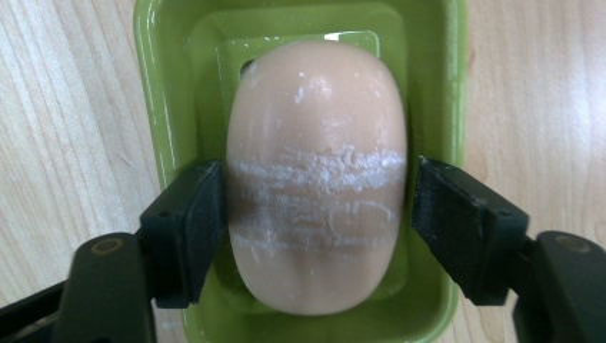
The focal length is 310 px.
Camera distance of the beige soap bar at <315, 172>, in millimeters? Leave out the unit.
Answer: 76
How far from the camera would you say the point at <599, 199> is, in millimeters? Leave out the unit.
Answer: 138
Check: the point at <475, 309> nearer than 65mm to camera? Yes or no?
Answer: No.
